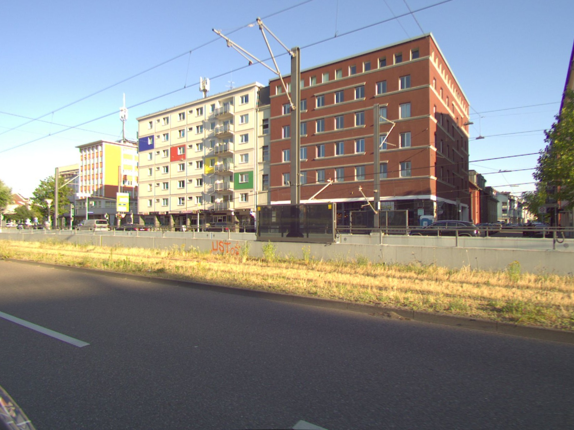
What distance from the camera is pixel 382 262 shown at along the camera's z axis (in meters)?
10.1

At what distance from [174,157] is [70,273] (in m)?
53.7

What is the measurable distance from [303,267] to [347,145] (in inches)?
1350

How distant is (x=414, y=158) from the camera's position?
38213mm

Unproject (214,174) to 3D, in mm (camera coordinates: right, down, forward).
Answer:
(-11128, -6034, 54571)

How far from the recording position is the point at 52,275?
31.9ft

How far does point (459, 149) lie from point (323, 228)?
160 ft

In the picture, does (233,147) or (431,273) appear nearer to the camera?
(431,273)

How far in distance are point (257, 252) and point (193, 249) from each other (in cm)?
327

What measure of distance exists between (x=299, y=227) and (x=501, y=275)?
578 cm

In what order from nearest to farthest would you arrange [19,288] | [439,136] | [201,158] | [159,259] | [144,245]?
1. [19,288]
2. [159,259]
3. [144,245]
4. [439,136]
5. [201,158]

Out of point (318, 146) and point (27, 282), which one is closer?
point (27, 282)

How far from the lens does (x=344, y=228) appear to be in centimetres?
1099

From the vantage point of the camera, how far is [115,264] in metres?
10.6

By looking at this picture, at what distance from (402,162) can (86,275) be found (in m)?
35.3

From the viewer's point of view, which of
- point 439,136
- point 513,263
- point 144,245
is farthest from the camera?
point 439,136

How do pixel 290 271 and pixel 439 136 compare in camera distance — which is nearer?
pixel 290 271

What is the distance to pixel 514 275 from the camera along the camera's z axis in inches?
311

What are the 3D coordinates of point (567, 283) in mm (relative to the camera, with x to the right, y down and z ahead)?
(5405, 1275, 7036)

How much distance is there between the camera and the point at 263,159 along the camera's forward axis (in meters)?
50.5

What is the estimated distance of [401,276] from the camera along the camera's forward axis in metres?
8.50

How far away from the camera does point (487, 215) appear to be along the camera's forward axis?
8067 cm

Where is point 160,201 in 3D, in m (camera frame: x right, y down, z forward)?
(-22.35, -2.35, 62.81)
